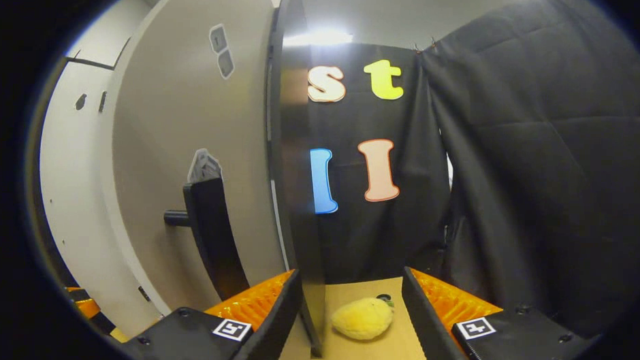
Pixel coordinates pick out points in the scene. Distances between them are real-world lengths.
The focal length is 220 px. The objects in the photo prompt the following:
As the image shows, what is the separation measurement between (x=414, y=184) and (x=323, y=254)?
21.75 inches

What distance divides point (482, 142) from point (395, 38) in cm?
88.6

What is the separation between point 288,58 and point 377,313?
2.414ft

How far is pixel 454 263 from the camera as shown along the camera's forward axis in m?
0.789

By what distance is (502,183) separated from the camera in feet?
1.794

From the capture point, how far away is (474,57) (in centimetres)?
55.6

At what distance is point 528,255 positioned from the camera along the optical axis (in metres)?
0.409

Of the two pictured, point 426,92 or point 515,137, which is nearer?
point 515,137

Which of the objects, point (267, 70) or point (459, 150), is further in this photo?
point (459, 150)

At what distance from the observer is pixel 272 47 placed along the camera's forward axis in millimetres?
272

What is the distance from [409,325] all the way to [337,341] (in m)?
0.244

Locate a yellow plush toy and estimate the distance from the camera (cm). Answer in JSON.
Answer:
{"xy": [362, 319], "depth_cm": 49.6}

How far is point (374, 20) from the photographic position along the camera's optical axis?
0.958m

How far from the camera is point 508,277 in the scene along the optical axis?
1.531 feet

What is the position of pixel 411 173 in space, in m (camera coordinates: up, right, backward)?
(0.033, 0.422, -0.939)

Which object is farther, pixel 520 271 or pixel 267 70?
pixel 520 271

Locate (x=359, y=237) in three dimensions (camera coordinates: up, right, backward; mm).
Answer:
(-298, 172, -936)

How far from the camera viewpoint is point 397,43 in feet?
3.178
